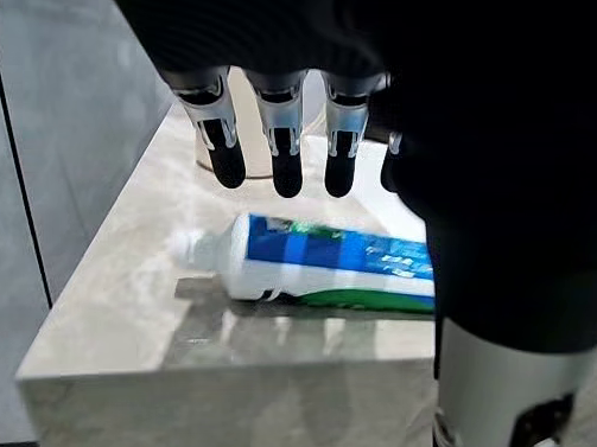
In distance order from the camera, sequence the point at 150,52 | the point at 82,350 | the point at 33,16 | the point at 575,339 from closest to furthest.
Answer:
the point at 575,339
the point at 150,52
the point at 82,350
the point at 33,16

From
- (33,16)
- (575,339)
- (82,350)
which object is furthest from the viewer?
(33,16)

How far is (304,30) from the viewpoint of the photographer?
0.070 metres

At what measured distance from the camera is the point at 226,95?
5.66 inches

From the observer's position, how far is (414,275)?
0.201 metres

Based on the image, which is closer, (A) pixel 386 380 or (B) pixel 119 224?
(A) pixel 386 380

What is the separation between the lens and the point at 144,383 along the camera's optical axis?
0.511ft

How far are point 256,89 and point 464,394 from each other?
11.9 cm

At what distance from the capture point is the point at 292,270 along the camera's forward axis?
190 mm

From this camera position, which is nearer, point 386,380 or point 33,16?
point 386,380

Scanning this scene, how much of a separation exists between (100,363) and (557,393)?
0.520 ft

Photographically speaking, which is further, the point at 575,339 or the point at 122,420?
the point at 122,420

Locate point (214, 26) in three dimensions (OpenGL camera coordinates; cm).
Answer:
(-1.5, 3.7, -7.6)

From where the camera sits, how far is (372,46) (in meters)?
0.064

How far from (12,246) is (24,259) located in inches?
0.94

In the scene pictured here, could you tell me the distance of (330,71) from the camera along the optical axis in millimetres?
82

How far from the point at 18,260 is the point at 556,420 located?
70.8 centimetres

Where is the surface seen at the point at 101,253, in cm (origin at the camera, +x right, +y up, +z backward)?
(-10.9, -1.7, -22.1)

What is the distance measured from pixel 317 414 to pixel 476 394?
0.377 ft

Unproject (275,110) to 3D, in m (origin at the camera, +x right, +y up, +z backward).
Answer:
(-0.008, 0.045, -0.156)

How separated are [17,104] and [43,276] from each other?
254 mm

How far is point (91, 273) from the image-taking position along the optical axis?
20.4 cm

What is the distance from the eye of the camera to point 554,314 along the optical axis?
6.8 cm
